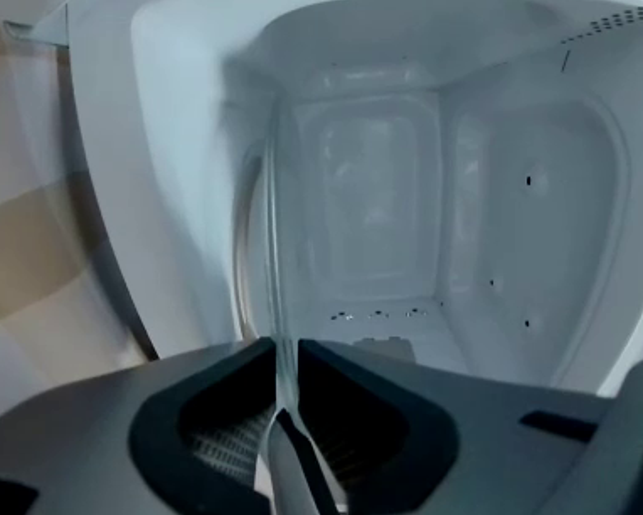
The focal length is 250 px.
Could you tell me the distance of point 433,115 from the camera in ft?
0.87

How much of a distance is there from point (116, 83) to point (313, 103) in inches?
10.32

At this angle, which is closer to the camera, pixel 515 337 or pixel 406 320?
pixel 515 337

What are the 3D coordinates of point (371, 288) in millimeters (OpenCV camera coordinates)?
(73, 46, 375)

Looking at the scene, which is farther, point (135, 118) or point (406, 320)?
point (406, 320)

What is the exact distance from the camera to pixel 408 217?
332 millimetres

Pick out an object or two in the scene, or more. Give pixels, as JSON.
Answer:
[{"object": "turntable plate", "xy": [281, 234]}]

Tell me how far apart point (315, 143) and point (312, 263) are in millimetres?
161

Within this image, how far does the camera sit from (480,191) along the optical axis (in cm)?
23.9

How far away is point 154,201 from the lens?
0.06 m

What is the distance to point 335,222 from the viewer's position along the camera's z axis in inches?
13.46

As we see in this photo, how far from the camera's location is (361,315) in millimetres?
356

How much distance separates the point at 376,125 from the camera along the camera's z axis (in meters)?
0.28

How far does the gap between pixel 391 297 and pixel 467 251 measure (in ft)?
0.43

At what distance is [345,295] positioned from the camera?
380 mm

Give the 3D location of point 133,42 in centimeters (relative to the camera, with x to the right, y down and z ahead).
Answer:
(-4.9, -5.6, 4.1)

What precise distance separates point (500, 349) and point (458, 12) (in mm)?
264

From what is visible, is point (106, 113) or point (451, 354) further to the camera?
point (451, 354)
